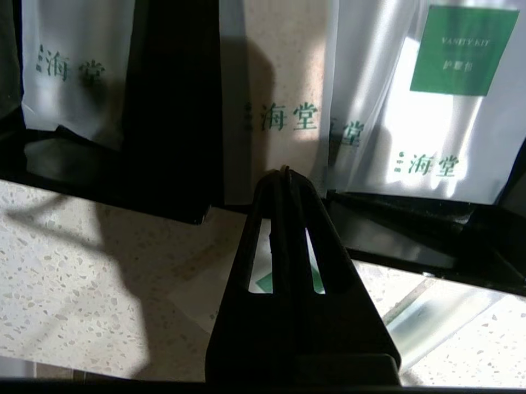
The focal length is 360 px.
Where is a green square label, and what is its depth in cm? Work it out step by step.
Position in the image: (461, 52)
Endpoints: (420, 45), (502, 54)
Size in the image = √((502 - 420)² + (54 - 45)²) = 82 px
Physical size ≈ 3.0 cm
Distance = focal length × physical size / size in the image = 360 × 3.0 / 82 = 13.2 cm
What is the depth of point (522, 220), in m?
0.139
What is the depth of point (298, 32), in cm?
11.5
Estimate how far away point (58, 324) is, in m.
0.213
